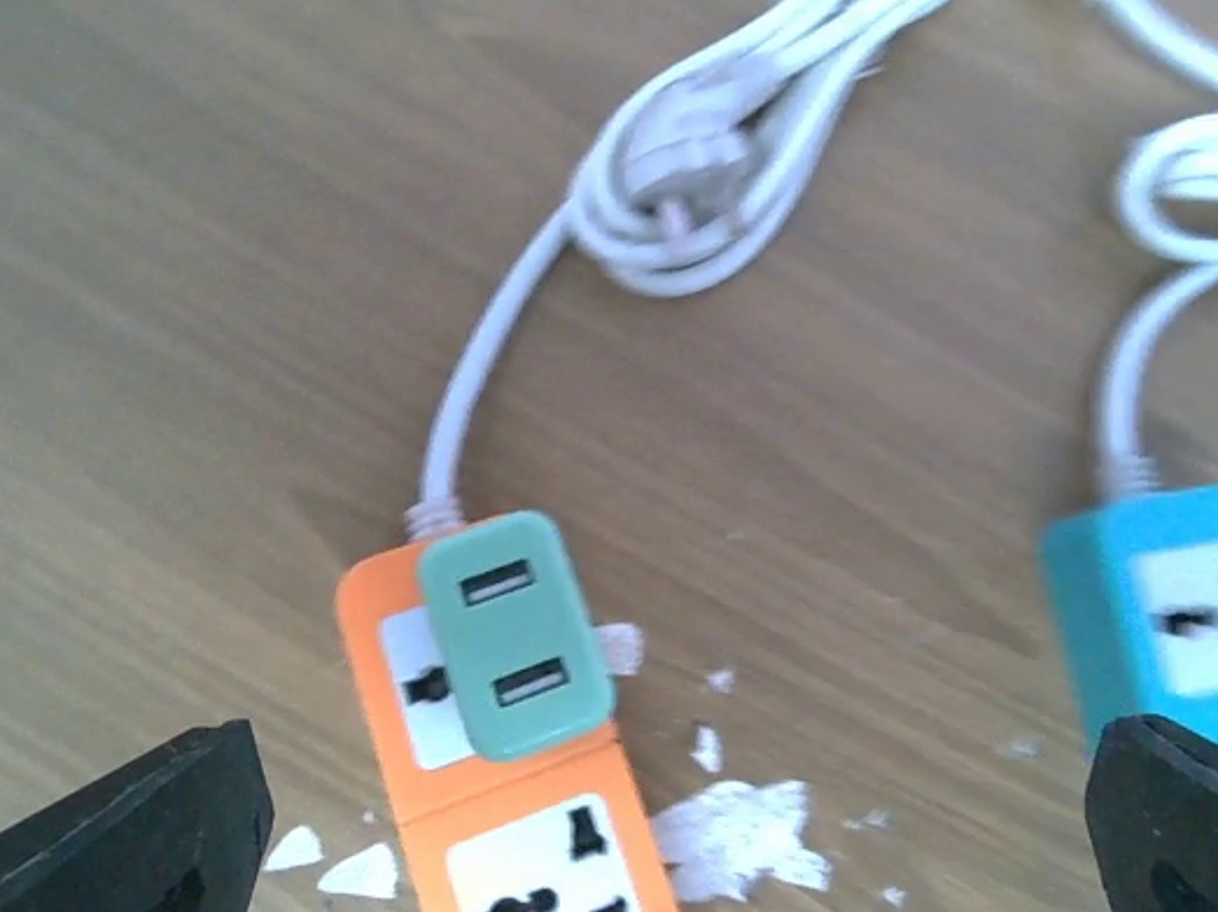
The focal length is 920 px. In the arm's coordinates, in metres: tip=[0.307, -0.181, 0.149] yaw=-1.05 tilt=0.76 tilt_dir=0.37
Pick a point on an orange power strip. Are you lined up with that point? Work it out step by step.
Orange power strip: pixel (512, 868)
Where the gripper would land, going straight down: (608, 762)
Gap right in the image ≈ -0.019 m
Gap up in the image ≈ -0.020 m
Image right, in the arm's axes = (cos(yaw), sin(yaw)) = (cos(-1.05), sin(-1.05)) = (0.498, -0.867)
Image up, in the arm's axes = (-sin(yaw), cos(yaw)) = (0.867, 0.498)
Move = gap right × image right + gap up × image up = -0.019 × (0.498, -0.867) + (-0.020) × (0.867, 0.498) = (-0.027, 0.007) m
New position = tip + move = (0.307, -0.181) + (-0.027, 0.007) = (0.280, -0.174) m
Length of the move = √((-0.027)² + 0.007²) = 0.028 m
Lined up (within 0.02 m)? 0.028 ≥ 0.02, so no
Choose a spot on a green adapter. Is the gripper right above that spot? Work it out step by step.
Green adapter: pixel (512, 637)
Where the gripper would land, going straight down: (608, 762)
Gap right in the image ≈ -0.019 m
Gap up in the image ≈ 0.021 m
Image right, in the arm's axes = (cos(yaw), sin(yaw)) = (cos(-1.05), sin(-1.05)) = (0.498, -0.867)
Image up, in the arm's axes = (-sin(yaw), cos(yaw)) = (0.867, 0.498)
Move = gap right × image right + gap up × image up = -0.019 × (0.498, -0.867) + 0.021 × (0.867, 0.498) = (0.009, 0.027) m
New position = tip + move = (0.307, -0.181) + (0.009, 0.027) = (0.316, -0.154) m
Length of the move = √(0.009² + 0.027²) = 0.028 m
Lined up (within 0.02 m)? 0.028 ≥ 0.02, so no
